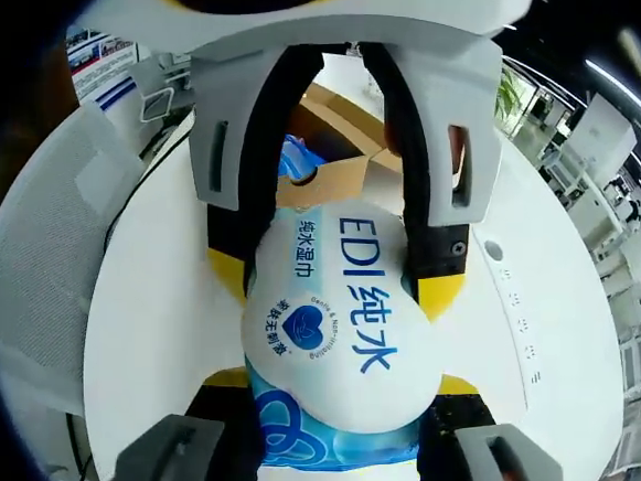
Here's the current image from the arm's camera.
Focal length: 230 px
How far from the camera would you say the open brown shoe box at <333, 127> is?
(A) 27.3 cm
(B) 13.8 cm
A
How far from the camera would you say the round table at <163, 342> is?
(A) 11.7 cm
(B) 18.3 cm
B
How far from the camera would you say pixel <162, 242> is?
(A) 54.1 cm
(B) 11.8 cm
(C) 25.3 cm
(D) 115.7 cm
C
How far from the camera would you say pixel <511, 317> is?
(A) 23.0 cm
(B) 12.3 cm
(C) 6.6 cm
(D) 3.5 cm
A
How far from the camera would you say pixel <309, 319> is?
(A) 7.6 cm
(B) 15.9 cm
A
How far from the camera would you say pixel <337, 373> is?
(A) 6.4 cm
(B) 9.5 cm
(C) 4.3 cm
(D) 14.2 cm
A
